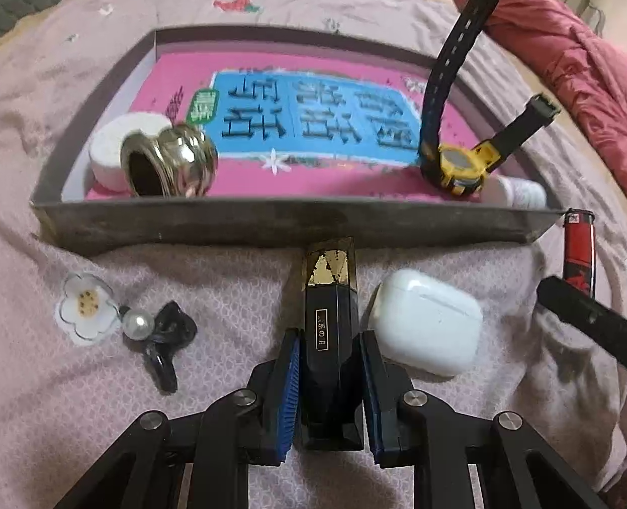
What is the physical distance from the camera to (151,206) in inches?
4.12

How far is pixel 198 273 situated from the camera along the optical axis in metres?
0.129

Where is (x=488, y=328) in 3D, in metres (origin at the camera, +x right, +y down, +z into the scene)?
(0.099, 0.042, 0.153)

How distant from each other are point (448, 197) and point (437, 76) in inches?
3.20

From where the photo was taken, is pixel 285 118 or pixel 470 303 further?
pixel 285 118

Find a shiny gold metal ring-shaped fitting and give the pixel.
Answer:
[168, 160]

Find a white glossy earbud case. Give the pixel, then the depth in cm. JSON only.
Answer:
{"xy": [427, 321], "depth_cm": 13.3}

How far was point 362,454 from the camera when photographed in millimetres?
104

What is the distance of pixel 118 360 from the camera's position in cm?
10.4

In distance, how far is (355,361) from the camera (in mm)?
106

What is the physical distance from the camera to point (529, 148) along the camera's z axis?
0.285 m

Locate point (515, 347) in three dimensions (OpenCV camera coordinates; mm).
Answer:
(116, 54, 146)

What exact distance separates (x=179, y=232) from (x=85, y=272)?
4.9cm

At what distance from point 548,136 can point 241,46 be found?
414 mm

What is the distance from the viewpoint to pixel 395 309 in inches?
5.27

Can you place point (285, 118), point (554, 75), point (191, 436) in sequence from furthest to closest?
point (554, 75), point (285, 118), point (191, 436)

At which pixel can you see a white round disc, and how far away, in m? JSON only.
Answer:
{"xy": [114, 146], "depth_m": 0.130}

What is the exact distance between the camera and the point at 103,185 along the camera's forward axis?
13.3 centimetres

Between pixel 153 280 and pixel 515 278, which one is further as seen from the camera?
pixel 515 278

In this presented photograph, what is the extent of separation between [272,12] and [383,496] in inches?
19.84
